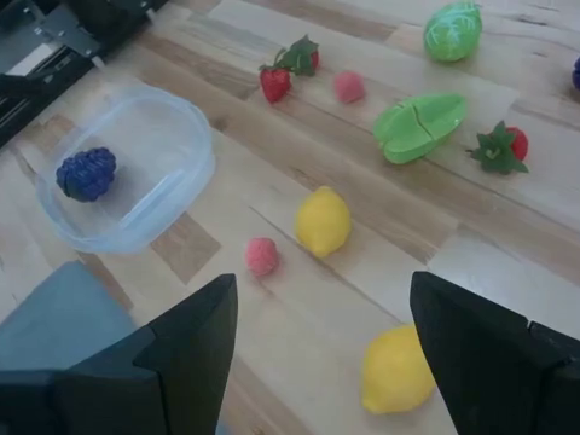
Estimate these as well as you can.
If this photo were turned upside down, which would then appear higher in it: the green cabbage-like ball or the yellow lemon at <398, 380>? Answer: the yellow lemon
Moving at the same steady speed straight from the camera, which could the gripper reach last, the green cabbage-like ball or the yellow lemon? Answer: the green cabbage-like ball
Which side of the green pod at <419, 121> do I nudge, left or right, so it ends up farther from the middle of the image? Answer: left
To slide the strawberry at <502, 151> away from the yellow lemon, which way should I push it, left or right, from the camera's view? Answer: right
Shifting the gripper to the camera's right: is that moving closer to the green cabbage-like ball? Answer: yes
